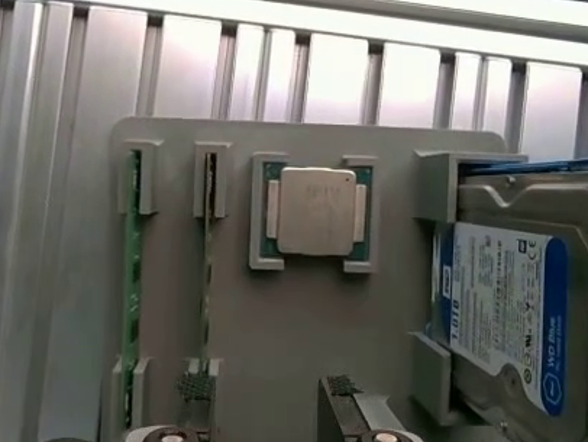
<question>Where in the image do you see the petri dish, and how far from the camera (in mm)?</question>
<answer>not in frame</answer>
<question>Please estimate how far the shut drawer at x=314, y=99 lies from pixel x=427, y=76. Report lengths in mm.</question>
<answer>shut drawer not found</answer>
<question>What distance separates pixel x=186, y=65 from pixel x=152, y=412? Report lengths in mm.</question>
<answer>180</answer>
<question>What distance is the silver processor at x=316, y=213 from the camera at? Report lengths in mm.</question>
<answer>286</answer>
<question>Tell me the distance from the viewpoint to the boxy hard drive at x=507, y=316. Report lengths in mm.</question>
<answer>228</answer>
